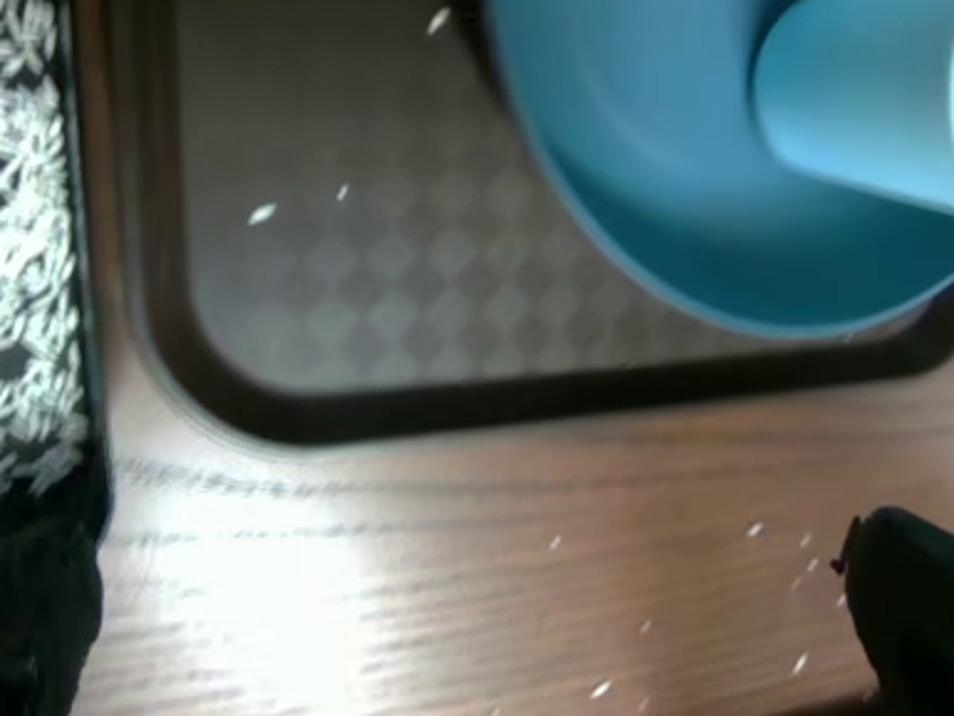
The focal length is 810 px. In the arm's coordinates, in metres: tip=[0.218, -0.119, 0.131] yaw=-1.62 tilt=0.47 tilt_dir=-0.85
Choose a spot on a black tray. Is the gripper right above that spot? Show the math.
Black tray: at (415, 308)
Spot straight below the gripper: (292, 325)
Offset right in the picture ≈ 0.036 m
Offset up in the picture ≈ 0.003 m
Picture right, in the arm's axes = (cos(yaw), sin(yaw)) = (cos(-1.62), sin(-1.62)) = (-0.049, -0.999)
Picture up, in the arm's axes = (-sin(yaw), cos(yaw)) = (0.999, -0.049)
Move = offset right × picture right + offset up × picture up = 0.036 × (-0.049, -0.999) + 0.003 × (0.999, -0.049) = (0.001, -0.036) m
Goal = tip + move = (0.218, -0.119) + (0.001, -0.036) = (0.219, -0.155) m
Length of the move = √(0.001² + (-0.036)²) = 0.036 m
Lined up (within 0.02 m)? 0.036 ≥ 0.02, so no
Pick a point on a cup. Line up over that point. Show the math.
Cup: at (898, 50)
Spot straight below the gripper: (292, 325)
Offset right in the picture ≈ 0.135 m
Offset up in the picture ≈ 0.074 m
Picture right, in the arm's axes = (cos(yaw), sin(yaw)) = (cos(-1.62), sin(-1.62)) = (-0.049, -0.999)
Picture up, in the arm's axes = (-sin(yaw), cos(yaw)) = (0.999, -0.049)
Move = offset right × picture right + offset up × picture up = 0.135 × (-0.049, -0.999) + 0.074 × (0.999, -0.049) = (0.067, -0.138) m
Goal = tip + move = (0.218, -0.119) + (0.067, -0.138) = (0.285, -0.257) m
Length of the move = √(0.067² + (-0.138)²) = 0.153 m
Lined up before the move (within 0.02 m)? 0.153 ≥ 0.02, so no
